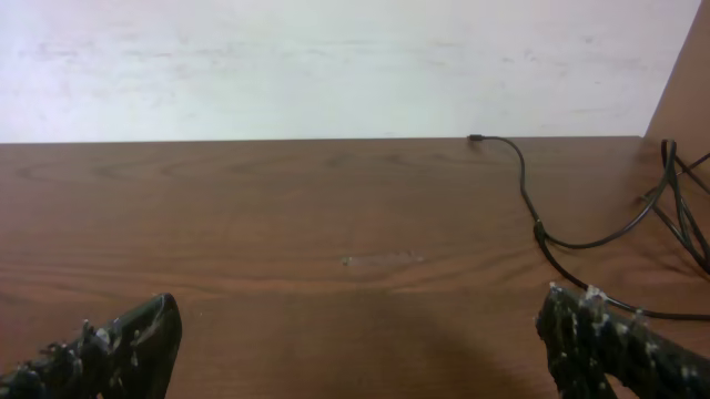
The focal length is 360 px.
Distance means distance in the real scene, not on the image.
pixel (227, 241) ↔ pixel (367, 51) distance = 351 mm
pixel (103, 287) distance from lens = 326 mm
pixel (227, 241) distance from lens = 384 mm
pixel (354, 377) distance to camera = 256 mm
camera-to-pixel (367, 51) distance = 547 mm
